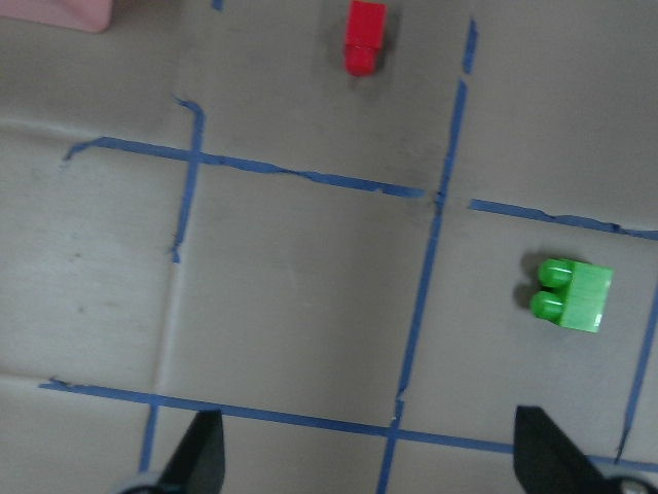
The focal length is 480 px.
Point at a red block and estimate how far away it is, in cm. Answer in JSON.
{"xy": [364, 38], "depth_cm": 41.4}
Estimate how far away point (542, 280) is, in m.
0.459
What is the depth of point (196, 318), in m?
0.467
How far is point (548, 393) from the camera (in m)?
0.490
